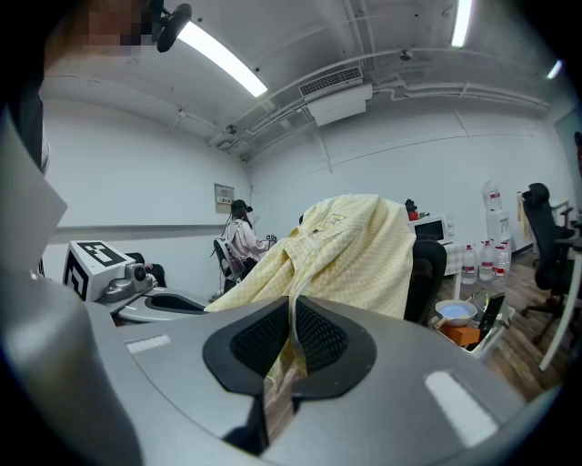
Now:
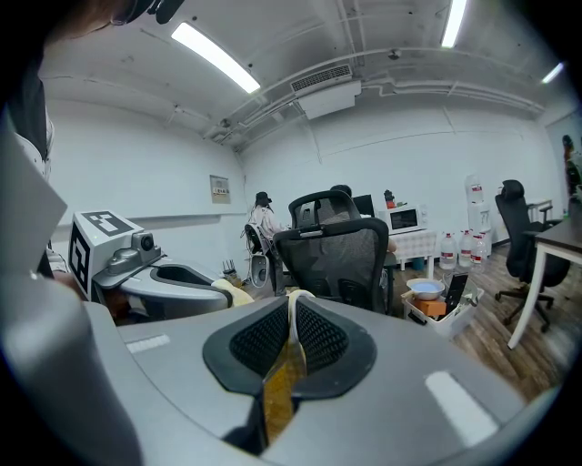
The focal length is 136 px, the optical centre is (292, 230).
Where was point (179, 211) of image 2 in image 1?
[180, 221]
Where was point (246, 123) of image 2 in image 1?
[253, 130]
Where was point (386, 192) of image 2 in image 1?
[408, 201]
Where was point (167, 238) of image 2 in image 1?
[170, 250]
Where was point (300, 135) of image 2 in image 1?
[309, 142]
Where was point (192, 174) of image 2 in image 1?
[196, 182]
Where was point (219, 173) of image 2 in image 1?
[225, 182]
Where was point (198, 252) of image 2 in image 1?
[199, 265]
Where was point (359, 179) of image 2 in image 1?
[373, 188]
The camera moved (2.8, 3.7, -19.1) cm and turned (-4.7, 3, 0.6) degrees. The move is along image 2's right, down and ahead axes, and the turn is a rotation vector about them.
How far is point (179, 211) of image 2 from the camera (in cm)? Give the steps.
Match in image 1: (180, 221)
Lens distortion: too large to triangulate
Depth: about 174.6 cm
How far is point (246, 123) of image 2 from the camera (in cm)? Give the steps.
Match in image 1: (253, 130)
Lens distortion: too large to triangulate
Depth: about 218.0 cm
